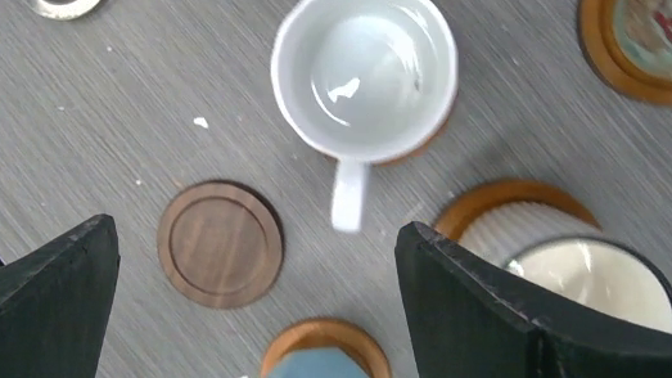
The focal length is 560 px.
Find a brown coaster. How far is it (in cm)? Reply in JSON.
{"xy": [219, 234], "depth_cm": 38.3}
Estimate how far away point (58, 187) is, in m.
0.407
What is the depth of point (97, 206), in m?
0.403
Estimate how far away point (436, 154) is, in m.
0.356
